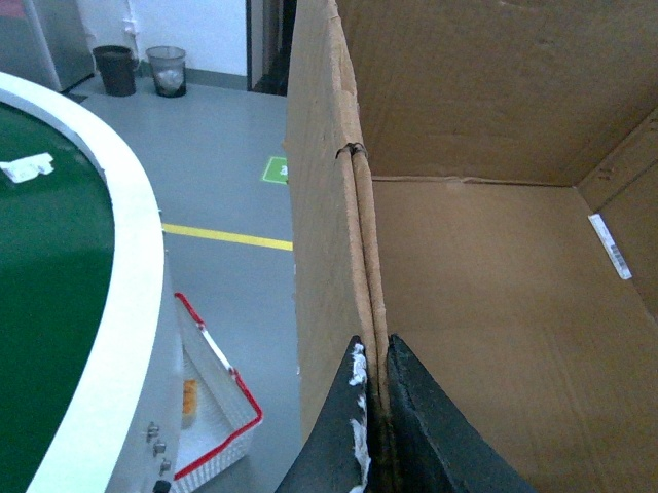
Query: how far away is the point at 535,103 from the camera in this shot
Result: 31.7 cm
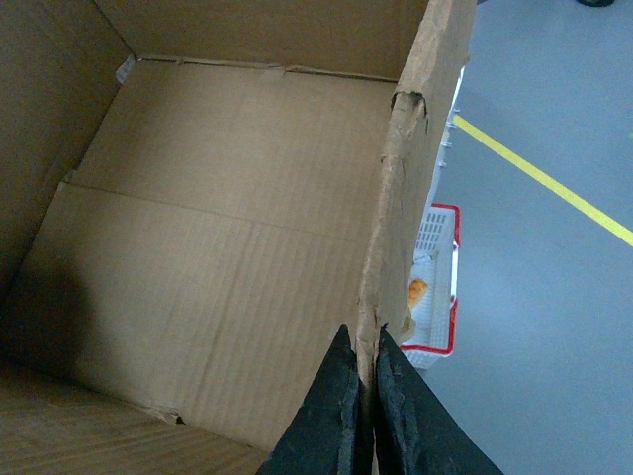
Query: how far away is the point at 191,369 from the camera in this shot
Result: 26.3 cm
